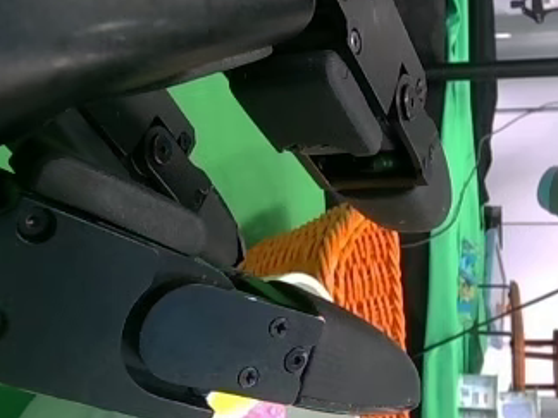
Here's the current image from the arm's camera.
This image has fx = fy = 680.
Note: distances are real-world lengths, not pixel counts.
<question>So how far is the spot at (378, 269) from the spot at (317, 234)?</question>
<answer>Approximately 12.8 centimetres.</answer>
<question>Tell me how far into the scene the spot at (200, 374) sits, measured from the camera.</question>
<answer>Approximately 11.9 centimetres.</answer>
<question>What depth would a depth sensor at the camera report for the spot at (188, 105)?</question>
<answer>Approximately 36.5 centimetres.</answer>
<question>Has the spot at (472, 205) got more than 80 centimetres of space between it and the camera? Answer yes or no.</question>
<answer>Yes.</answer>
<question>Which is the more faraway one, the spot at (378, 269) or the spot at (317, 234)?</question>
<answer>The spot at (378, 269).</answer>
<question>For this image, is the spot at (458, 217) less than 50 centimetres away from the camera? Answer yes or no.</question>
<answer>No.</answer>
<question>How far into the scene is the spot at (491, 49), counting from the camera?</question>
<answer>Approximately 129.3 centimetres.</answer>
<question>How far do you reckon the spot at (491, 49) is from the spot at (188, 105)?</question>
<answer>Approximately 106.9 centimetres.</answer>
